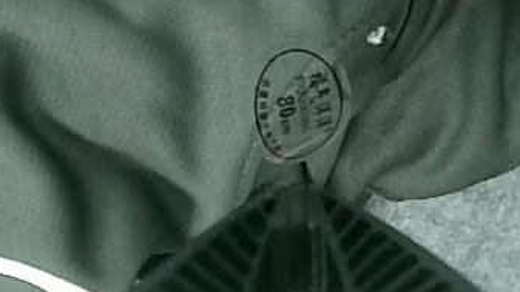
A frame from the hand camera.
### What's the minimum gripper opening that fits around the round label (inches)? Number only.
0.8

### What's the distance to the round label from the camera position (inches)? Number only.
6.4

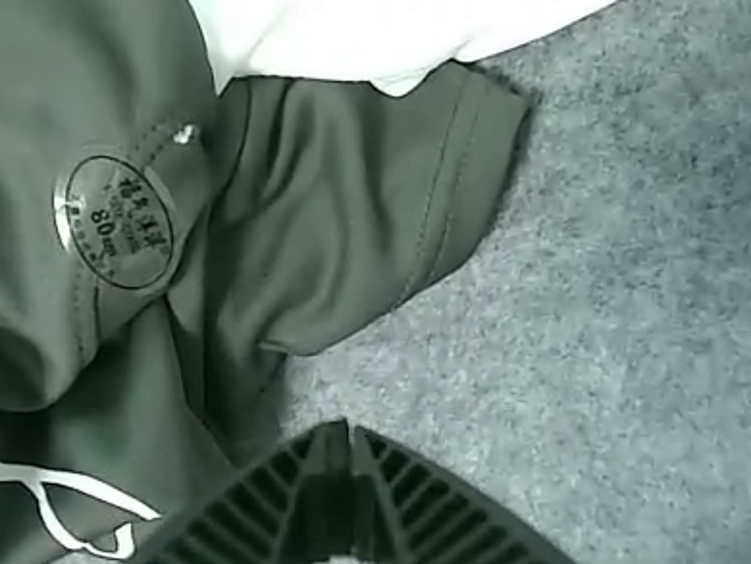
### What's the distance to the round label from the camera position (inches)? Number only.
7.7

